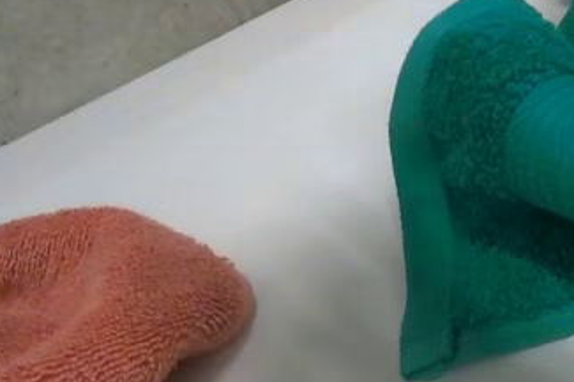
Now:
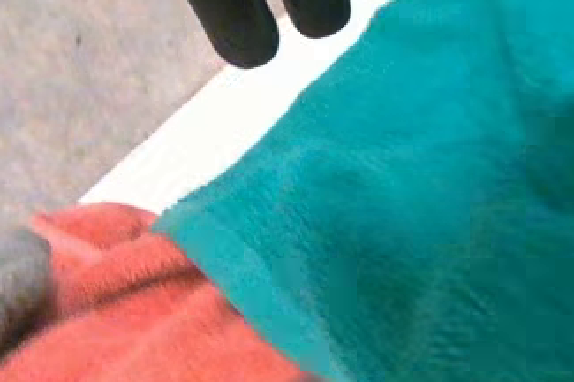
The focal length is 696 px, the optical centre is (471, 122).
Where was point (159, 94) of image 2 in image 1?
[31, 101]
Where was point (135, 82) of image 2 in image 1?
[6, 82]
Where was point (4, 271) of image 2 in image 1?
out of view
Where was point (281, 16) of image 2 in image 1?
[189, 50]
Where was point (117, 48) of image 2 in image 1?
out of view
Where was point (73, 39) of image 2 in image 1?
out of view
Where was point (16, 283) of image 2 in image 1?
out of view
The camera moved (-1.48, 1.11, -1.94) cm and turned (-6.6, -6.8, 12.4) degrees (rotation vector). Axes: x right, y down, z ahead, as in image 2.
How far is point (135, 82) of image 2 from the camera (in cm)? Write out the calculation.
Same point in image 1: (6, 82)
Lens distortion: too large to triangulate
Depth ≈ 61.5 cm
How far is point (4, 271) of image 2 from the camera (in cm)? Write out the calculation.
Same point in image 1: out of view, so can't triangulate
Depth ≈ 27.3 cm
